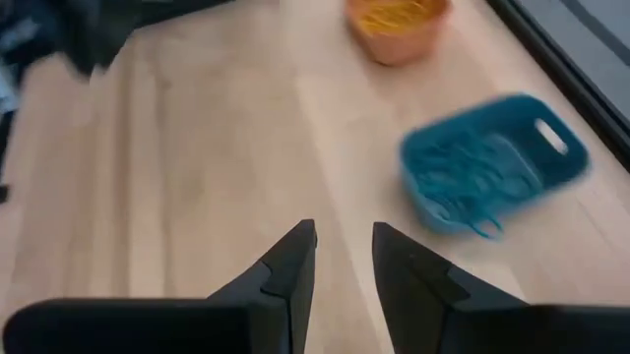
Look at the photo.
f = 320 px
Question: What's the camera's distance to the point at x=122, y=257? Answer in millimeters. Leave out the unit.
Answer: 355

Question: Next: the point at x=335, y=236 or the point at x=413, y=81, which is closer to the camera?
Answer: point at x=335, y=236

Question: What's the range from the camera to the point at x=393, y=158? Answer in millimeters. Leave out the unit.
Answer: 365

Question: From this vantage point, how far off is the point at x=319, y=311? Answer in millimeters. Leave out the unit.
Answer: 303

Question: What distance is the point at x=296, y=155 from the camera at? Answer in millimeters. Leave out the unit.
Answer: 384

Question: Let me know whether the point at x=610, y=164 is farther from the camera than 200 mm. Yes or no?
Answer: yes

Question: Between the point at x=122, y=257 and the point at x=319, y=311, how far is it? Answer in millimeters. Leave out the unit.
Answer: 229

